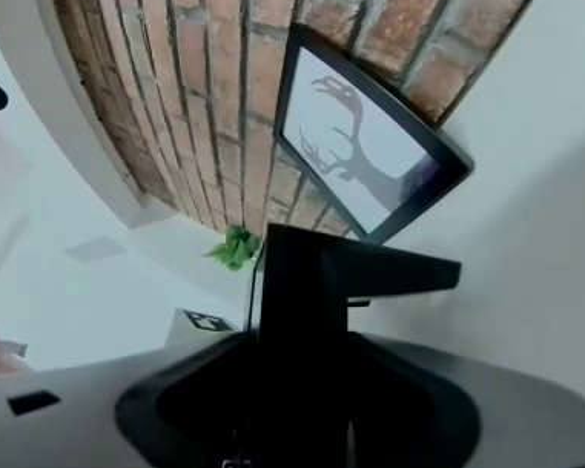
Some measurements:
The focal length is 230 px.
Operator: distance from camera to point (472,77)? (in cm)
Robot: approx. 14.9 cm
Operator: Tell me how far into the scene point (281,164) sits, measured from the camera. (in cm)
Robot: approx. 36.8 cm
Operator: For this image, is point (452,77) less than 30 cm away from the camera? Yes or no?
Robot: yes
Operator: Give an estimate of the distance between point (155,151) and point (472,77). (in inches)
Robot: approx. 24.6 in
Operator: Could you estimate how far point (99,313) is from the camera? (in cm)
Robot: approx. 75.3 cm
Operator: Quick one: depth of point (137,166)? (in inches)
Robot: approx. 25.1 in
